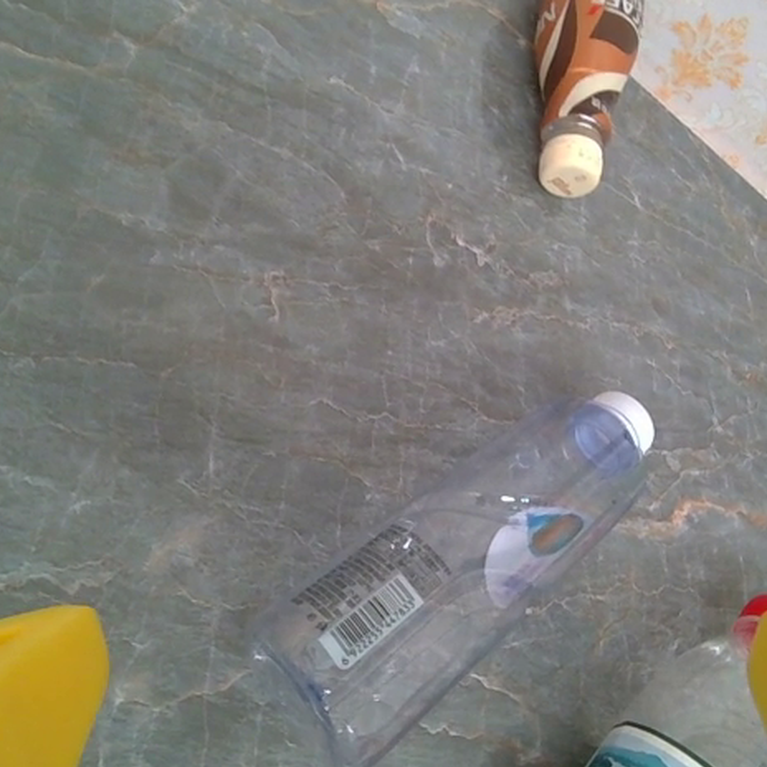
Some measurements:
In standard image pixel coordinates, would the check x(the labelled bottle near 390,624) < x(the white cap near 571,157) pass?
yes
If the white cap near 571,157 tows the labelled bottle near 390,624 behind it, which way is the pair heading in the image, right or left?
right
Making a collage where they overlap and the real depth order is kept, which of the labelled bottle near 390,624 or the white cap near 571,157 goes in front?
the labelled bottle
